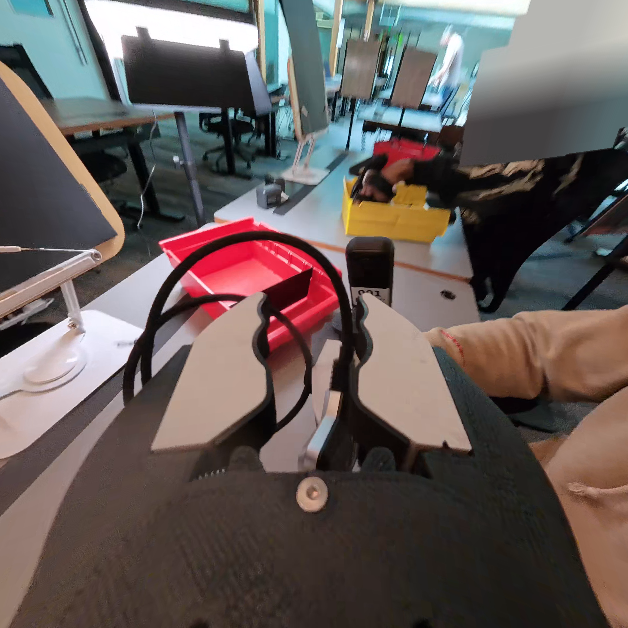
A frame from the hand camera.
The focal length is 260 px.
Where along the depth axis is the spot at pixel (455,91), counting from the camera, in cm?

347.7 centimeters

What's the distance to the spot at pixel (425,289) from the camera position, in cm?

64.1 centimeters

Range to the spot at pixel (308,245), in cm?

13.6 centimeters

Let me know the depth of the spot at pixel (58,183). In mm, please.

331 millimeters

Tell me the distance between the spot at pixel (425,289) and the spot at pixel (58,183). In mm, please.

676 millimeters

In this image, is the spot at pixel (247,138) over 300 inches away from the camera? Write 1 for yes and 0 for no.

0

